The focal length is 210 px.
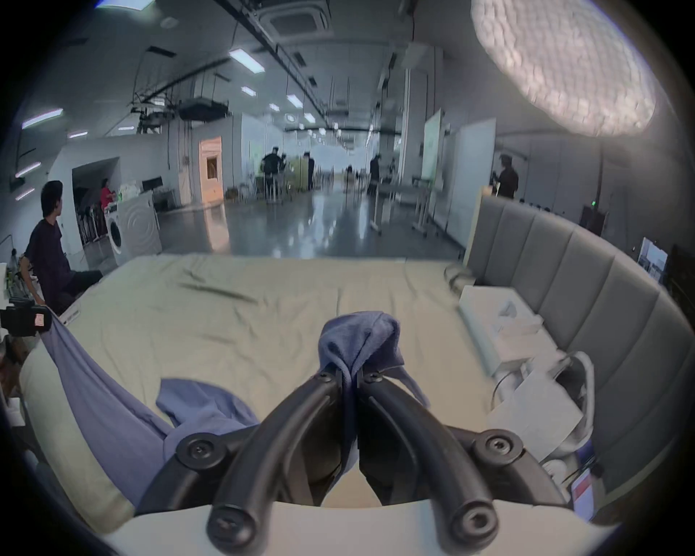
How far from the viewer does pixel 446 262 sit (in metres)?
0.923

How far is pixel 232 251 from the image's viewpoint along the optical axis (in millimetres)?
2294

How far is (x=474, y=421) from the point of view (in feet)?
0.921

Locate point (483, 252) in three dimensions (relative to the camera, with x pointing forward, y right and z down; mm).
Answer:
(756, 585, -109)

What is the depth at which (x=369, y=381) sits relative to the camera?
0.081 meters

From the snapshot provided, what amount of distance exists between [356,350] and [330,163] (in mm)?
7213

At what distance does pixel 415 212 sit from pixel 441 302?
15.030ft

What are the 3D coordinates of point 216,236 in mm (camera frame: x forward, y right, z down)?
(2798, -2070, -666)

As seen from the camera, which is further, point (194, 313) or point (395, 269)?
point (395, 269)

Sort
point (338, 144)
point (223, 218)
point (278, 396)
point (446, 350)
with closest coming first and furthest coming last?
point (278, 396)
point (446, 350)
point (223, 218)
point (338, 144)

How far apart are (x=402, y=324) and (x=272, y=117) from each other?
8163mm

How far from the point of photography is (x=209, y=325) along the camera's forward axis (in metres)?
0.468

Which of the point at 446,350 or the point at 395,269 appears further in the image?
the point at 395,269

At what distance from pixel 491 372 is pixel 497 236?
21.21 inches

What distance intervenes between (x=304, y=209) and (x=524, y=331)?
14.922 ft

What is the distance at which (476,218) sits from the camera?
79.9 cm

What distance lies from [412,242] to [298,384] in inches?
104.58

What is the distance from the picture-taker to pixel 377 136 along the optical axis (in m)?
5.630

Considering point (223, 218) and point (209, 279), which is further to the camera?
point (223, 218)

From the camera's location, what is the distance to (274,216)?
3821mm

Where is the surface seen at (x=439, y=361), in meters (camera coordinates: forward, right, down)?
(0.421, 0.213, 0.192)

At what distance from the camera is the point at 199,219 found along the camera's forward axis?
3863 mm

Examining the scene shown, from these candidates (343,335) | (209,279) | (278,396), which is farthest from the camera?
(209,279)
